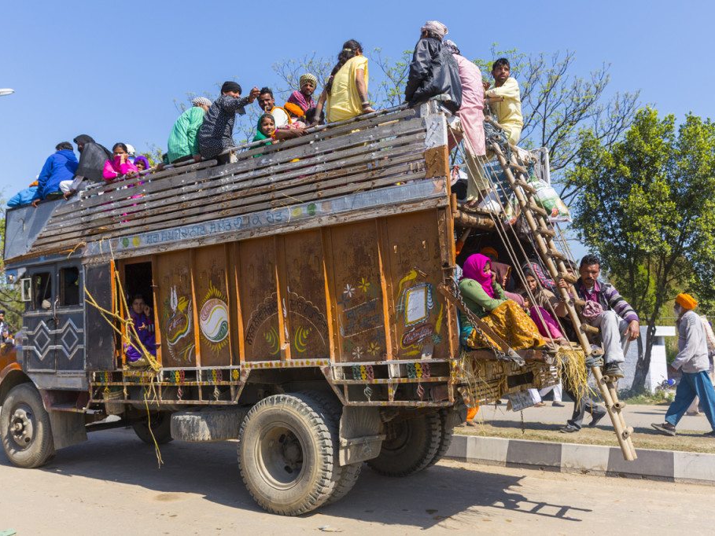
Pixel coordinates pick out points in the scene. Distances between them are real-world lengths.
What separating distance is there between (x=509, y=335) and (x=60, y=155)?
19.6 feet

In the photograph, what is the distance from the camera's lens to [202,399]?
614cm

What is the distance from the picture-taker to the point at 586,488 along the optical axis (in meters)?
6.03

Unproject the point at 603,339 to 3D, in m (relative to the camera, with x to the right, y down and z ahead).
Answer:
(2.01, 0.58, 5.24)

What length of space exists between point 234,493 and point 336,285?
2362 mm

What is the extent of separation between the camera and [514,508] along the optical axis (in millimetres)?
5348

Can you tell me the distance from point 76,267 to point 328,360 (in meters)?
3.68

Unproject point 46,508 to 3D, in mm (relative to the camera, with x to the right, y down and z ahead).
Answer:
(-2754, 2131, 5624)

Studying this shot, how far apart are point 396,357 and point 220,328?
1.92 meters

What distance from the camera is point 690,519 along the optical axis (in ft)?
16.4

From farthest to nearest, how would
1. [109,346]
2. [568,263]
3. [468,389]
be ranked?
[109,346] > [568,263] > [468,389]

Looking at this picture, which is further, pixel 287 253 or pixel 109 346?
pixel 109 346

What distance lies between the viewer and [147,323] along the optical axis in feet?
22.5

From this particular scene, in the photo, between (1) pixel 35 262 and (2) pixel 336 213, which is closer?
(2) pixel 336 213

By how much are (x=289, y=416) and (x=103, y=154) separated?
413 centimetres

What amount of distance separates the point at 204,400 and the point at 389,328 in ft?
7.23

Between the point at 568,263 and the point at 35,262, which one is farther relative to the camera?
the point at 35,262

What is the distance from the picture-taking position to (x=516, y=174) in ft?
19.2

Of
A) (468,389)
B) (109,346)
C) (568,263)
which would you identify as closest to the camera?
(468,389)

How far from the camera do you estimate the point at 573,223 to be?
47.0ft

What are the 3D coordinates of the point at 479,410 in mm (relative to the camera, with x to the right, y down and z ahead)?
(1368, 1603, 7200)

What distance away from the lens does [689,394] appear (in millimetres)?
7534

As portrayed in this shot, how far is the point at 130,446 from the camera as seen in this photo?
8955 millimetres
